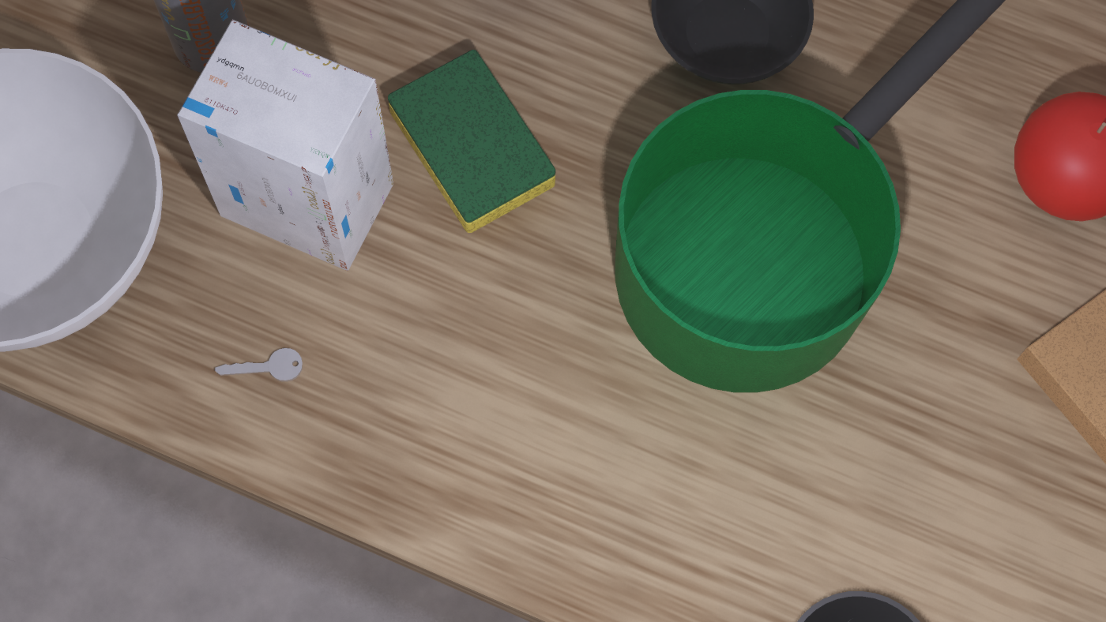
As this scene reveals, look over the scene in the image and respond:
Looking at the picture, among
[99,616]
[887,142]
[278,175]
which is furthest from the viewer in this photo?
[99,616]

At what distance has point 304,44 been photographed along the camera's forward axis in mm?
1190

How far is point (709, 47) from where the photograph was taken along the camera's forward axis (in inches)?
46.86

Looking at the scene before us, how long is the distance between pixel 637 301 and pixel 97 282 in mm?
348

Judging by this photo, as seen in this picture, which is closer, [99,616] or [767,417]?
[767,417]

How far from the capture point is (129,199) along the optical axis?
1129 mm

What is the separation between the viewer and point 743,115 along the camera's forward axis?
110.5cm

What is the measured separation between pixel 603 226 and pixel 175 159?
287mm

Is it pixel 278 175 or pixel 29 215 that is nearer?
pixel 278 175

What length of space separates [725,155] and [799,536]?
0.257 m

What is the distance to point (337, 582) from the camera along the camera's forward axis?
1999mm

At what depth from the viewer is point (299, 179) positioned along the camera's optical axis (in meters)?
1.012

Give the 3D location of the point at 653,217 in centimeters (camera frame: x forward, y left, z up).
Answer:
(114.9, -6.6, 6.1)

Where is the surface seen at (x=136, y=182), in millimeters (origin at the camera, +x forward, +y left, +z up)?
(1122, 267, 82)

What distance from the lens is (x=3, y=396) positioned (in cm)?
206.4

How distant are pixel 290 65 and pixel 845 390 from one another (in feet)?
1.324

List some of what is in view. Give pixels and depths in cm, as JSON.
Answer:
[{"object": "key", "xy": [273, 366], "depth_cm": 111.2}, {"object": "sponge", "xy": [472, 140], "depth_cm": 114.2}]

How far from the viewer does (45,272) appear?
1.129 m
